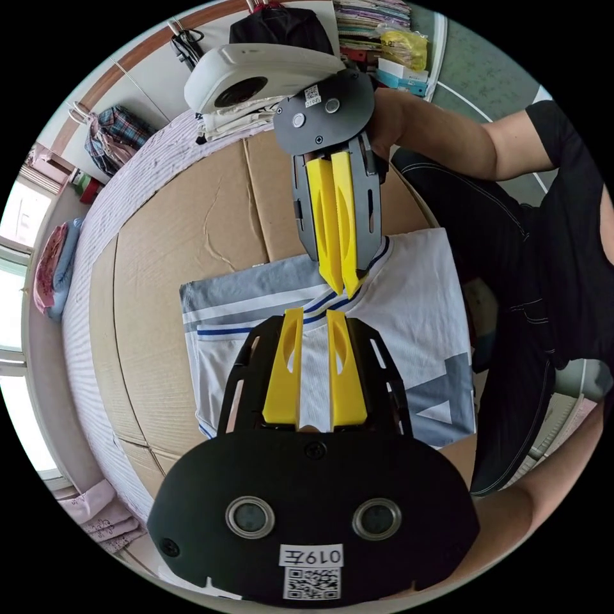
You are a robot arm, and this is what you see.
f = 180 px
From the camera, how far is the point at (x=288, y=273)? Use inches. Return JSON.
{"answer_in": 12.9}

Depth of the point at (x=220, y=373) from the viewer? Use inches. Return JSON.
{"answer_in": 13.2}

the point at (x=231, y=245) vs the point at (x=439, y=364), which is further away
Return JSON.
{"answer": "point at (x=231, y=245)"}

Please compute the straight-line distance between the point at (x=230, y=300) and the point at (x=247, y=257). Use inches. Return JSON.
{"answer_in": 4.0}

Depth of the point at (x=247, y=257) from the viewer? Use inches. Return JSON.
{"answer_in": 14.2}

